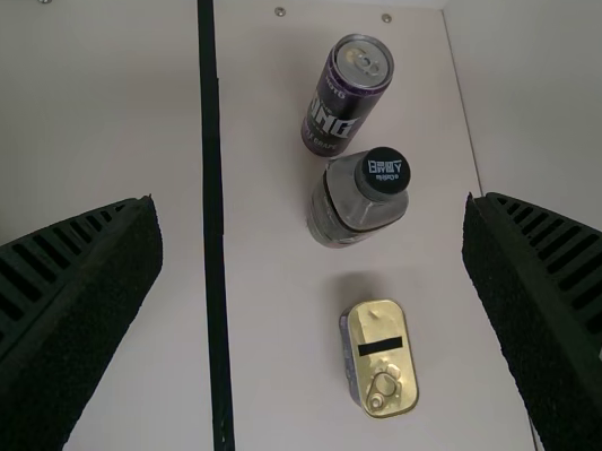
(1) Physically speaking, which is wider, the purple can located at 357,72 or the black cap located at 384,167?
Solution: purple can
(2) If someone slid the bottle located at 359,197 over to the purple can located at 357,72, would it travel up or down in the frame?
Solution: up
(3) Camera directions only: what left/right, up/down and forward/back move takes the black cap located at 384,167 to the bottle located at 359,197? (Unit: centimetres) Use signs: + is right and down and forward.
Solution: (-1.8, +2.2, +1.3)
